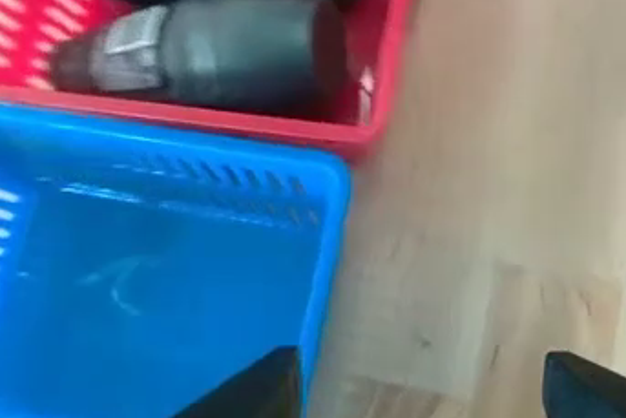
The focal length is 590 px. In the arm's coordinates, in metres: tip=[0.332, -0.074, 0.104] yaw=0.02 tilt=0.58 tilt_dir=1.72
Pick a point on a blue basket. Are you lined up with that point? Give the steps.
Blue basket: at (86, 258)
Going straight down, the gripper lands at: (424, 390)
Offset right in the picture ~ -0.130 m
Offset up in the picture ~ 0.051 m
Picture right, in the arm's axes = (cos(yaw), sin(yaw)) = (cos(0.02), sin(0.02)) = (1.000, 0.020)
Picture up, in the arm's axes = (-sin(yaw), cos(yaw)) = (-0.020, 1.000)
Move = offset right * picture right + offset up * picture up = -0.130 * (1.000, 0.020) + 0.051 * (-0.020, 1.000) = (-0.131, 0.048) m
Target = tip + move = (0.332, -0.074) + (-0.131, 0.048) = (0.201, -0.026) m
Length of the move = sqrt((-0.131)**2 + 0.048**2) = 0.140 m
Lined up (within 0.02 m)? 0.140 >= 0.02, so no
